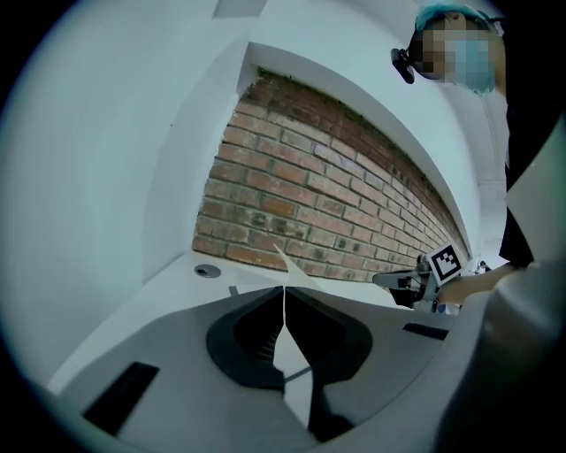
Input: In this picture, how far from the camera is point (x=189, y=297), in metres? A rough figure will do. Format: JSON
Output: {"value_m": 0.20}
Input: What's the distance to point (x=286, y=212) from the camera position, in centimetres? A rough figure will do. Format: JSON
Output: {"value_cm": 43}
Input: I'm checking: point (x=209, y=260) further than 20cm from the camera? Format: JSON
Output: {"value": true}
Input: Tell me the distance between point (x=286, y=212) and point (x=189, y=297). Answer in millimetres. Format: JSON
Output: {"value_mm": 340}
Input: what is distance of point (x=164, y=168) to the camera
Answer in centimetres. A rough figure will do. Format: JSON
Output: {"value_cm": 19}
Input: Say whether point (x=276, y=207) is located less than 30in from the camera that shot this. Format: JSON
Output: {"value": true}
